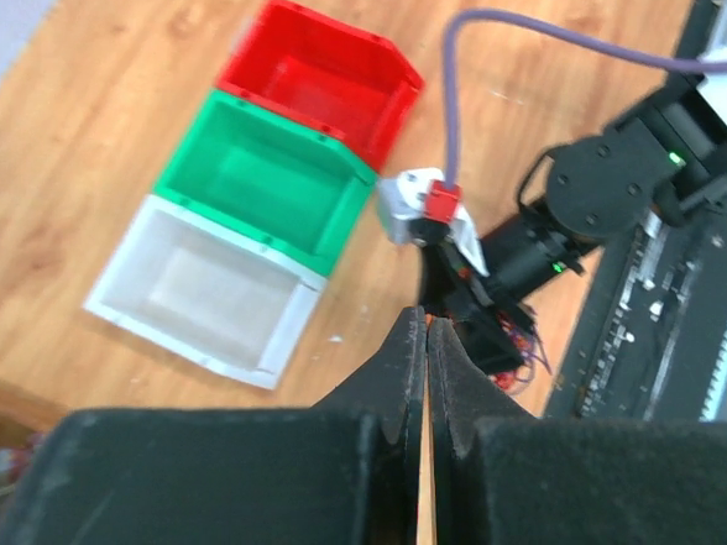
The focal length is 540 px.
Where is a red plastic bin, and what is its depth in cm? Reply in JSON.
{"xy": [319, 69], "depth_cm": 62.1}
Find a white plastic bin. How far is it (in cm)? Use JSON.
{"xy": [205, 292], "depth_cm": 56.2}
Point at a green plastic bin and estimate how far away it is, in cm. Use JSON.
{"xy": [260, 173], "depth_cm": 59.1}
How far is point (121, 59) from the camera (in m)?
0.616
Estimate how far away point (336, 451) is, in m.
0.034
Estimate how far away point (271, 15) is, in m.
0.556
